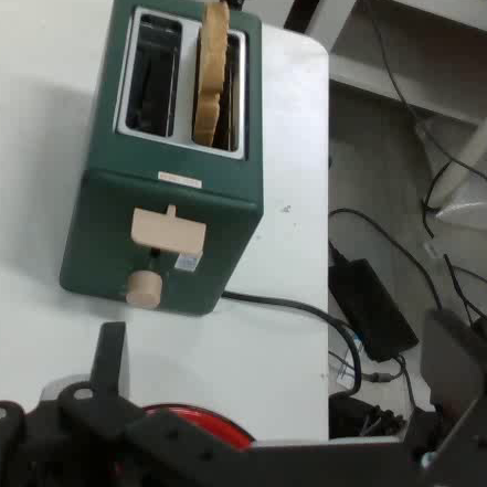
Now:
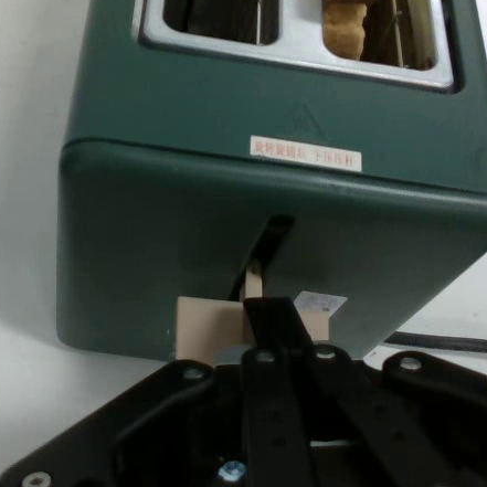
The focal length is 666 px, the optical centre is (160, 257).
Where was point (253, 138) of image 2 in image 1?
[159, 172]
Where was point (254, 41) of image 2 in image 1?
[164, 135]
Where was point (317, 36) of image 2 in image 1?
[189, 135]
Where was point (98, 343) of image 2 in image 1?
[81, 287]
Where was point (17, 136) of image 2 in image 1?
[35, 179]
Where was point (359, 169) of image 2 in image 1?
[200, 187]
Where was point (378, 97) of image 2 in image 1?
[211, 160]
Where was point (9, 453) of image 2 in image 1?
[31, 341]
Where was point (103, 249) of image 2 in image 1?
[93, 220]
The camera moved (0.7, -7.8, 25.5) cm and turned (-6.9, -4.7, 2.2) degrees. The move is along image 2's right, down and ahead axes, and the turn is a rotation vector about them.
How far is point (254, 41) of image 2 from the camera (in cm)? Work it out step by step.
In image 1: (164, 135)
Lens distortion: small
With the camera's turn undone = (164, 135) rotated by (6.9, 4.7, -2.2) degrees = (213, 48)
Shift in x = 213 − 254 = -41 px
Pixels from centre = 213 − 160 = 53 px
Depth = (focal length × move right − pixels from centre × move ahead) / shift = (666 × 0.7 − 53 × 25.5) / (-41) = (466.2 − 1351.5) / (-41) = -885.3 / (-41) = 21.6 cm
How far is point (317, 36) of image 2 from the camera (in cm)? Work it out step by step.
In image 1: (189, 135)
Lens distortion: small
With the camera's turn undone = (189, 135) rotated by (6.9, 4.7, -2.2) degrees = (239, 46)
Shift in x = 239 − 317 = -78 px
Pixels from centre = 239 − 160 = 79 px
Depth = (focal length × move right − pixels from centre × move ahead) / shift = (666 × 0.7 − 79 × 25.5) / (-78) = (466.2 − 2014.5) / (-78) = -1548.3 / (-78) = 19.8 cm
